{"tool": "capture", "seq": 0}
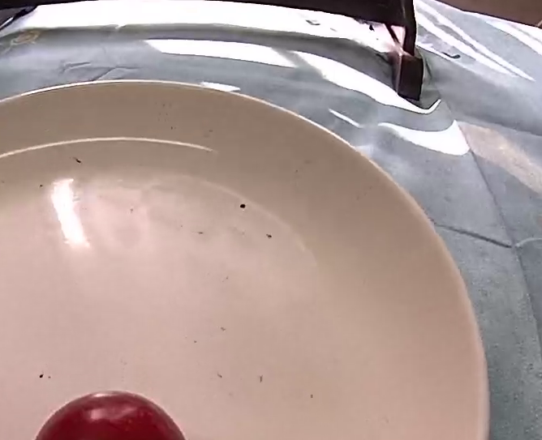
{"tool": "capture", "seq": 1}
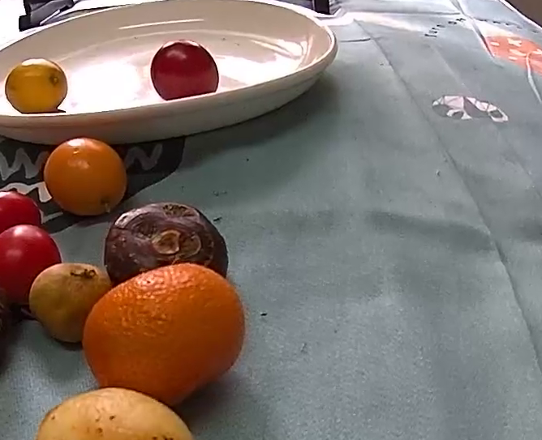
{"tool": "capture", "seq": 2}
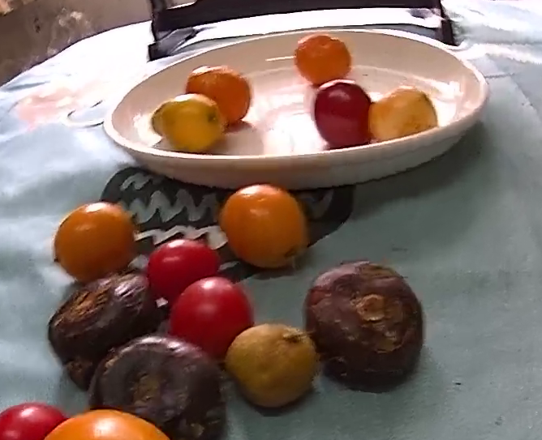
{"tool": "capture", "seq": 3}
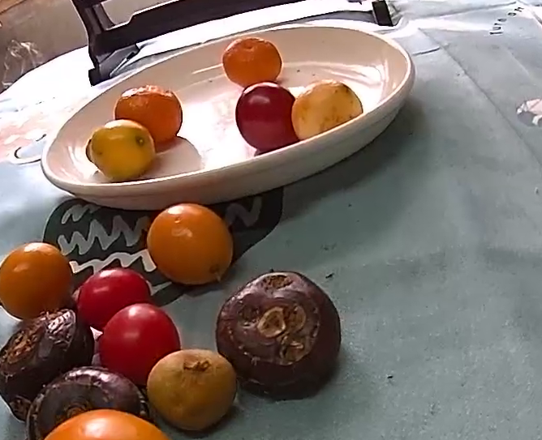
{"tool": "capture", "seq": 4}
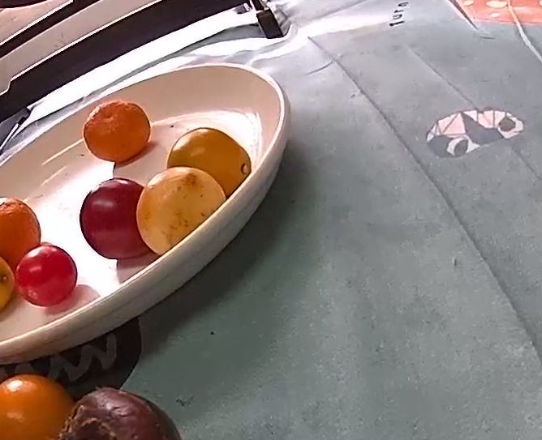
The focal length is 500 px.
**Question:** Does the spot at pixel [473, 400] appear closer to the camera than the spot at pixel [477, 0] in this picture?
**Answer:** yes

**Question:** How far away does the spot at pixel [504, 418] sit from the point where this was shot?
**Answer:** 0.121 meters from the camera.

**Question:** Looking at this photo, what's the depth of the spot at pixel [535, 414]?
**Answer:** About 0.117 meters from the camera.

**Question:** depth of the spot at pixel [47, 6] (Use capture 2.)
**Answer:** 1.233 meters from the camera.

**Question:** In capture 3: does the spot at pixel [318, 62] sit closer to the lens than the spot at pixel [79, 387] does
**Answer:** no

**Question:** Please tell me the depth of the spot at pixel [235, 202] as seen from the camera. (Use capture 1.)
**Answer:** The camera is 0.216 meters from the spot at pixel [235, 202].

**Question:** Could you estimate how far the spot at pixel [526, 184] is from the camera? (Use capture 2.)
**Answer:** Roughly 0.241 meters.

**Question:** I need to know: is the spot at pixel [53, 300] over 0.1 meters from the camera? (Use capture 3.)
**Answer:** yes

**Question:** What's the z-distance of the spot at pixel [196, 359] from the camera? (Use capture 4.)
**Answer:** Close to 0.177 meters.

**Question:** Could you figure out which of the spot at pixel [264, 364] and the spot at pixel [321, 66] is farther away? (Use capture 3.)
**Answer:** The spot at pixel [321, 66] is further.

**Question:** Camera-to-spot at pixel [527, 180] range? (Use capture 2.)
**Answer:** Its depth is about 0.244 meters.

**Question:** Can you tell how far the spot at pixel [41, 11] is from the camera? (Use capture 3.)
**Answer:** Looks like 1.170 meters.

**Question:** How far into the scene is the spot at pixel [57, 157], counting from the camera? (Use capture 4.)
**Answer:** The spot at pixel [57, 157] sits about 0.364 meters away.

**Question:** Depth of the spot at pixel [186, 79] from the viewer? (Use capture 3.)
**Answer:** Looks like 0.426 meters.

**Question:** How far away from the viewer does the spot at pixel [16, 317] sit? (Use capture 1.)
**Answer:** 0.158 meters.

